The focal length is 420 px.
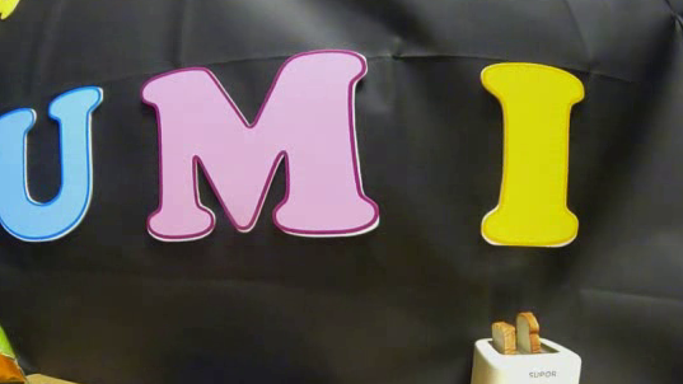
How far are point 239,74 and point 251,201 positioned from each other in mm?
252

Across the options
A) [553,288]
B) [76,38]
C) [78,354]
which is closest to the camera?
[553,288]

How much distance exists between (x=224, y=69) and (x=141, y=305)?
1.645 feet

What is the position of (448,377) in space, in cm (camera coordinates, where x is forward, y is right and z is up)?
(57.6, 18.4, -32.1)

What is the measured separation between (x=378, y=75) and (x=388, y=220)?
25.7cm

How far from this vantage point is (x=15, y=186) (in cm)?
69.3

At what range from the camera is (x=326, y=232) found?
61.0 centimetres

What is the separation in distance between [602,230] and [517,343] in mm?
241

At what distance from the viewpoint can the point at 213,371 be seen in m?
0.618

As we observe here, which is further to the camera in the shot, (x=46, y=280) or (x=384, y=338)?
(x=46, y=280)

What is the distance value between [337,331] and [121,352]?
0.427 metres

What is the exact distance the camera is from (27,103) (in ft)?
2.371

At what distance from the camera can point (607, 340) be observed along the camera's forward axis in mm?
519

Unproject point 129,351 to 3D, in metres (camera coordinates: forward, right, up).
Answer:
(0.636, -0.396, -0.333)

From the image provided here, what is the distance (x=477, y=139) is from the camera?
23.14 inches

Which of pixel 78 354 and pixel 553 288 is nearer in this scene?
pixel 553 288

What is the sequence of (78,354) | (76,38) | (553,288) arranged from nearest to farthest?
1. (553,288)
2. (78,354)
3. (76,38)

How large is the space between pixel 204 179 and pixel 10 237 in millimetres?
509

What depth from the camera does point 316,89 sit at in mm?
633

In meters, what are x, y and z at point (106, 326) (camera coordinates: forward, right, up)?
(0.643, -0.445, -0.279)

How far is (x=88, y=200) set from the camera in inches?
26.27

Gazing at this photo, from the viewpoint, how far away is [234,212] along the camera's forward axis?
632 mm

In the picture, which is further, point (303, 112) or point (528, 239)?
point (303, 112)
